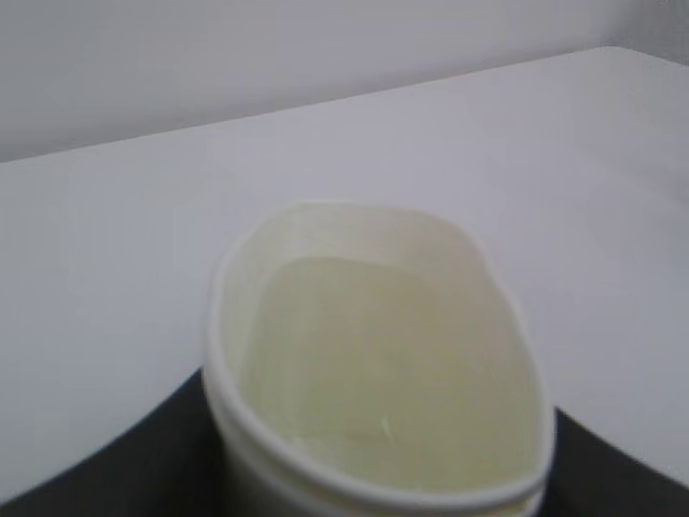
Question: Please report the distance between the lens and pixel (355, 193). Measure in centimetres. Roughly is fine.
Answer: 32 centimetres

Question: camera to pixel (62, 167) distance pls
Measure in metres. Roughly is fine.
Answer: 0.31 metres

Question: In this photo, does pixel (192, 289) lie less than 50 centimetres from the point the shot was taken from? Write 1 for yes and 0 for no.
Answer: 1

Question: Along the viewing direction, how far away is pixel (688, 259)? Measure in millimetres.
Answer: 288 millimetres

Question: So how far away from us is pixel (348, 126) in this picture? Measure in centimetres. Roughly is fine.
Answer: 39 centimetres

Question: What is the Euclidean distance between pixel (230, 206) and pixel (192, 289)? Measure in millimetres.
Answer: 71 millimetres

